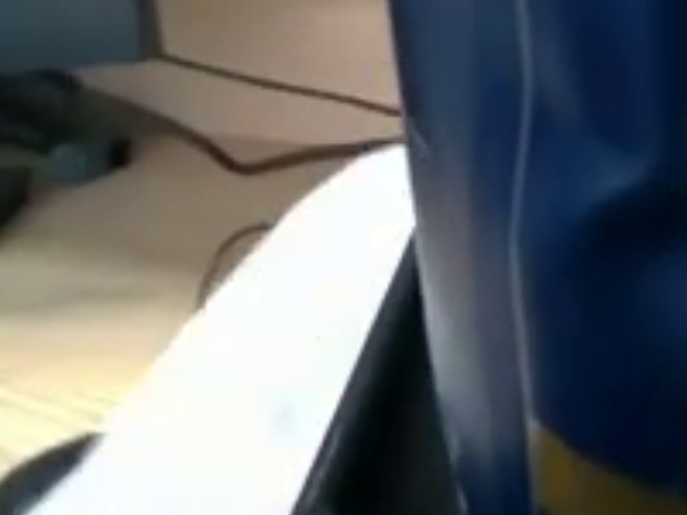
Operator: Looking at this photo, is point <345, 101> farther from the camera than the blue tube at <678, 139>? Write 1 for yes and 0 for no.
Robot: 1
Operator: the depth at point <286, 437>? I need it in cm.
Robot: 20.3
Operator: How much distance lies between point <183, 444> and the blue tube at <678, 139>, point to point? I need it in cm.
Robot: 14.9
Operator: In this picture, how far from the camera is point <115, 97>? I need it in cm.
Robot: 66.1
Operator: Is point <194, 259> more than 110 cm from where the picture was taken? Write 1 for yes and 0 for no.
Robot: 0
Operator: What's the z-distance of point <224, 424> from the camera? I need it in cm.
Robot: 19.3
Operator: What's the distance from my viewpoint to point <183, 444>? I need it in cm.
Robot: 18.9
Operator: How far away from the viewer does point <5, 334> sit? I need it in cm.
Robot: 49.8
